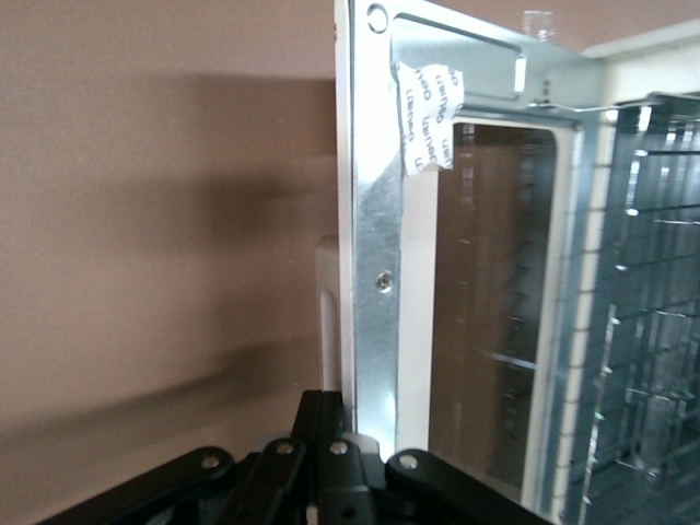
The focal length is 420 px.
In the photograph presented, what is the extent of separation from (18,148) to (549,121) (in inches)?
8.02

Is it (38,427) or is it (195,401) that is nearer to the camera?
(38,427)

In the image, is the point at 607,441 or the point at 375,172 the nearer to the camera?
the point at 375,172

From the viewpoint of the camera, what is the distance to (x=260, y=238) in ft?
0.61

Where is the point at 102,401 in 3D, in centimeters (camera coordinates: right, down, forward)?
(-9.9, 5.5, 16.4)

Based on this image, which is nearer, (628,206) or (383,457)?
(383,457)

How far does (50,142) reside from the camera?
14.2 cm

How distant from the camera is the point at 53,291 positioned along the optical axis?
5.90 inches

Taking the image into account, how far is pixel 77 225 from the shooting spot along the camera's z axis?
150mm

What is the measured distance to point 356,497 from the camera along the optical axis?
81 mm

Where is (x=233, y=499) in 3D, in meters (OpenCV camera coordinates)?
(-0.023, 0.046, 0.080)

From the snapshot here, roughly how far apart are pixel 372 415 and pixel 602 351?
0.18 meters

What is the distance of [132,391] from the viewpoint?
0.554 ft

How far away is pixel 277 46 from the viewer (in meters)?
0.17

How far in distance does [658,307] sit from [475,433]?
0.14 meters

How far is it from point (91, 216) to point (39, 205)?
0.61 inches

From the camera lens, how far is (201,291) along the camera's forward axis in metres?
0.18

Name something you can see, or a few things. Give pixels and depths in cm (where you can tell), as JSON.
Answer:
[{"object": "glass window", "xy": [493, 296]}, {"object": "pale handle bar", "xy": [327, 318], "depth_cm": 15.1}]
